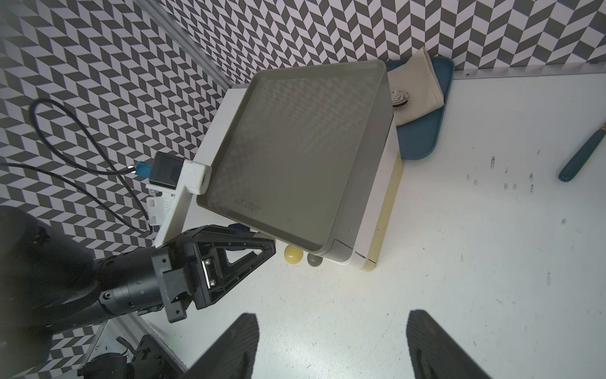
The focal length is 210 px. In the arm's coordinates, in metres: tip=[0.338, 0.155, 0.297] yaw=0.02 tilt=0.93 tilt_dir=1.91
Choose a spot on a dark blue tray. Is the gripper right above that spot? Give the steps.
Dark blue tray: at (423, 131)
Where the gripper would land: (388, 303)
Gap right in the picture ≈ 0.097 m
Gap up in the picture ≈ 0.279 m
Picture right, in the arm's axes = (cos(yaw), sin(yaw)) = (cos(0.02), sin(0.02)) = (1.000, 0.020)
Picture up, in the arm's axes = (-sin(yaw), cos(yaw)) = (-0.020, 1.000)
Move = gap right × picture right + gap up × picture up = 0.097 × (1.000, 0.020) + 0.279 × (-0.020, 1.000) = (0.091, 0.281) m
Goal = tip + move = (0.338, 0.155) + (0.091, 0.281) = (0.429, 0.436) m
Length of the move = √(0.091² + 0.281²) = 0.295 m
Lined up (within 0.02 m)? 0.295 ≥ 0.02, so no
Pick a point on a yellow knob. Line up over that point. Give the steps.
Yellow knob: at (292, 255)
Where the gripper would land: (388, 303)
Gap right in the picture ≈ -0.117 m
Gap up in the picture ≈ 0.059 m
Picture right, in the arm's axes = (cos(yaw), sin(yaw)) = (cos(0.02), sin(0.02)) = (1.000, 0.020)
Picture up, in the arm's axes = (-sin(yaw), cos(yaw)) = (-0.020, 1.000)
Move = gap right × picture right + gap up × picture up = -0.117 × (1.000, 0.020) + 0.059 × (-0.020, 1.000) = (-0.118, 0.057) m
Goal = tip + move = (0.338, 0.155) + (-0.118, 0.057) = (0.220, 0.212) m
Length of the move = √((-0.118)² + 0.057²) = 0.131 m
Already lined up (within 0.02 m)? 0.131 ≥ 0.02, so no
